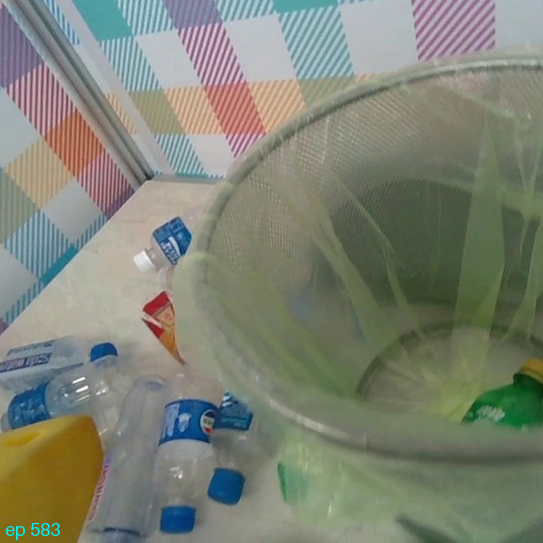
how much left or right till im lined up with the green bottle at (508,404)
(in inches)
5.8 in to the right
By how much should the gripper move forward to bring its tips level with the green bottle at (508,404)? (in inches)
approx. 7.9 in
